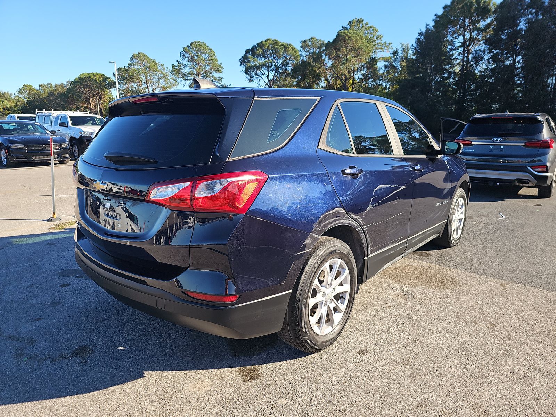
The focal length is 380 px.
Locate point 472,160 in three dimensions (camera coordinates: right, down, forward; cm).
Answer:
(421, -103, 818)

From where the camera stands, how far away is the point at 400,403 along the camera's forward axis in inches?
86.5

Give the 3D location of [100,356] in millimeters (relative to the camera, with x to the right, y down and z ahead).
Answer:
(-1223, 1020, 2604)

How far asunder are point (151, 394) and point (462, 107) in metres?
37.0

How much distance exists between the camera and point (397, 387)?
2.33 metres

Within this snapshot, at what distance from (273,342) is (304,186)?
1244 millimetres

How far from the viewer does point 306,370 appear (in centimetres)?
251

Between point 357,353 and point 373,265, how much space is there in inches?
30.5

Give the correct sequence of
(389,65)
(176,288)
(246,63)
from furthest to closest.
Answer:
(246,63) > (389,65) > (176,288)

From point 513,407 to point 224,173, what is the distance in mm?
2117

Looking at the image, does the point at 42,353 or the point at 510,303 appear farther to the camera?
the point at 510,303

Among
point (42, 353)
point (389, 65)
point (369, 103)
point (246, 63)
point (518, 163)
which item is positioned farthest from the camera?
point (246, 63)

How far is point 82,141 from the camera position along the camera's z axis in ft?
53.4

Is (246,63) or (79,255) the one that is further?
(246,63)

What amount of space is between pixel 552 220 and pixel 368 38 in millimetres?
51233

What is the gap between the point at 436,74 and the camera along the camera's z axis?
35.3 metres

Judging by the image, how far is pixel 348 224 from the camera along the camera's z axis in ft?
9.01

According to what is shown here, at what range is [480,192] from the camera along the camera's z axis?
9109 mm

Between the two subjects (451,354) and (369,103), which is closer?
(451,354)

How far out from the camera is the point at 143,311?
2332 mm

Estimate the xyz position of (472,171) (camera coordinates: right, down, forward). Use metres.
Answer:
(4.19, -0.79, 8.13)

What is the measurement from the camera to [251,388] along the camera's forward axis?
7.65ft

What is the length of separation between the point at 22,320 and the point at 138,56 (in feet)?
249
